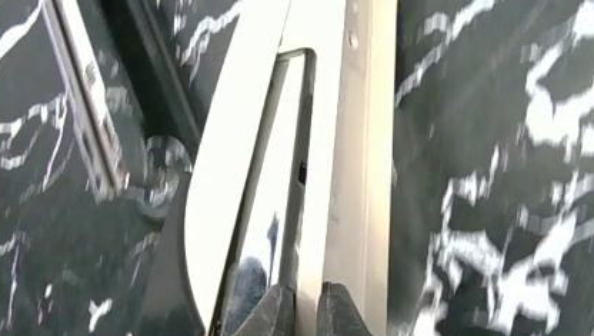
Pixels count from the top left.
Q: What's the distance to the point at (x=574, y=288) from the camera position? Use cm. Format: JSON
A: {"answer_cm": 17.3}
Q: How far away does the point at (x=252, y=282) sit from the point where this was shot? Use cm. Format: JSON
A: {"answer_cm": 15.4}
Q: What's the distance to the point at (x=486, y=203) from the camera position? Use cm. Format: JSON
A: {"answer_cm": 18.7}
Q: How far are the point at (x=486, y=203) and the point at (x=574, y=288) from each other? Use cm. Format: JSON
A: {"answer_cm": 3.6}
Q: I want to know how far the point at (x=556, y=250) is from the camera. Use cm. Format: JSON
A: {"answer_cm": 17.6}
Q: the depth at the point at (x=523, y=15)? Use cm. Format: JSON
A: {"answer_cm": 18.6}
